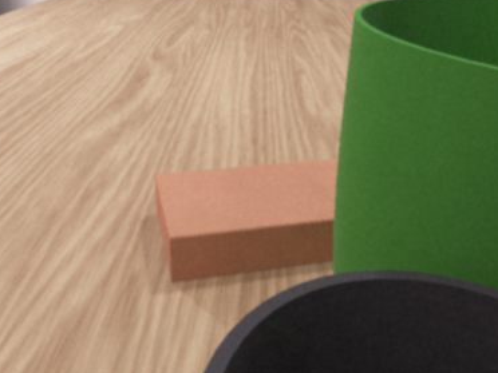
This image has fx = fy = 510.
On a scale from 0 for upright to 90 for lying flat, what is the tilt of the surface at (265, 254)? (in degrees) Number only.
0
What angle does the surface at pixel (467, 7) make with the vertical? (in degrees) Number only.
0
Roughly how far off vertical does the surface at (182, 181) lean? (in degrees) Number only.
90
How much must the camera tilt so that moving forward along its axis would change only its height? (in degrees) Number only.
62
